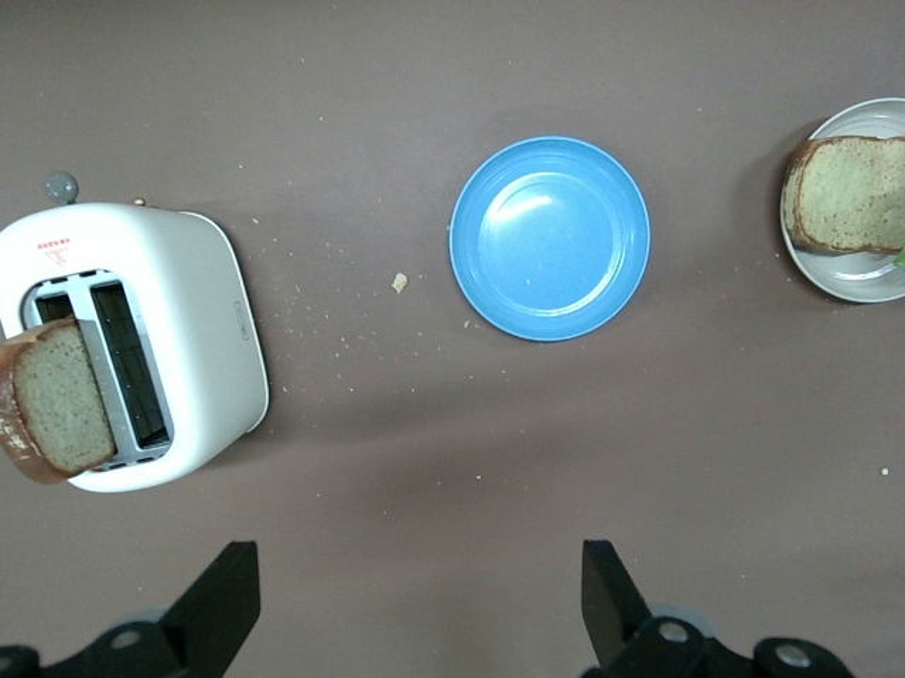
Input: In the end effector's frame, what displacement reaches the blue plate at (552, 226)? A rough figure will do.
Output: 0.11 metres right / 0.15 metres up / 0.40 metres forward
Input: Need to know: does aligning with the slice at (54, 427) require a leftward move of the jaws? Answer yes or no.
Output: Yes
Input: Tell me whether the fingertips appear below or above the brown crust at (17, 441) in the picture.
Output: Below
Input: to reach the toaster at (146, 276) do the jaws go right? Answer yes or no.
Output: No
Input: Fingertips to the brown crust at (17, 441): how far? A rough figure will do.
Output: 0.32 metres
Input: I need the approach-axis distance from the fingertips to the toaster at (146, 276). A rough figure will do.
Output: 0.25 metres
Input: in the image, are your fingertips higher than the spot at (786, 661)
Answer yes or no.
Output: Yes
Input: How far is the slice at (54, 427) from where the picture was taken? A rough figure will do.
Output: 0.37 metres
